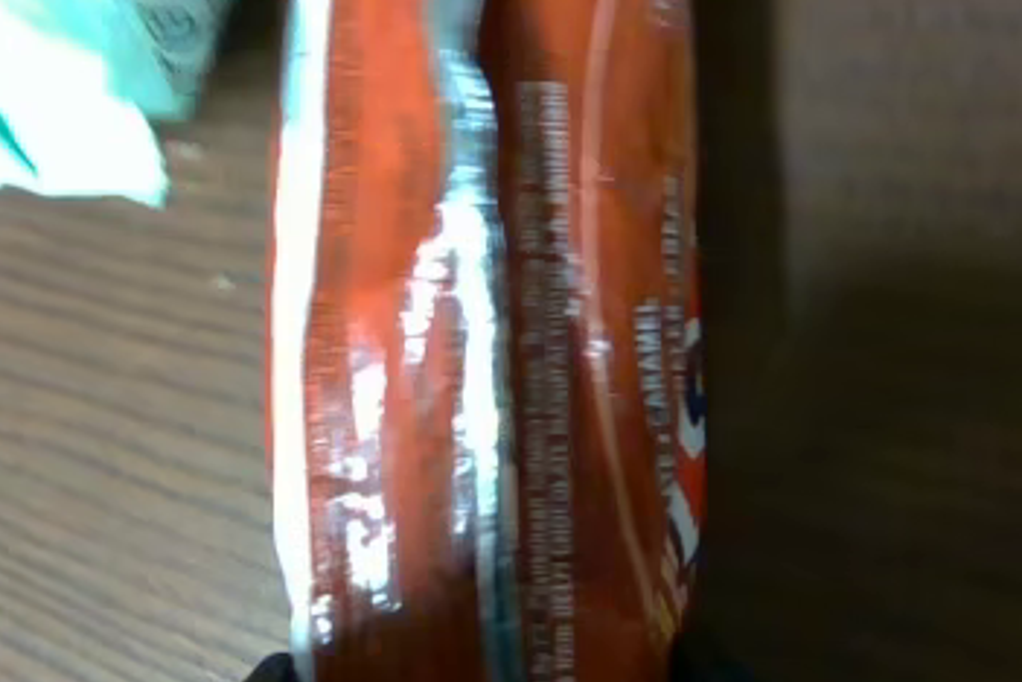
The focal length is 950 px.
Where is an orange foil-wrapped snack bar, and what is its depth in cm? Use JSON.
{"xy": [484, 319], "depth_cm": 7.7}
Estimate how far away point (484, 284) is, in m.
0.077
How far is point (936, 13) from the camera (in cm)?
8.4
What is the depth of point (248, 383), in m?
0.120
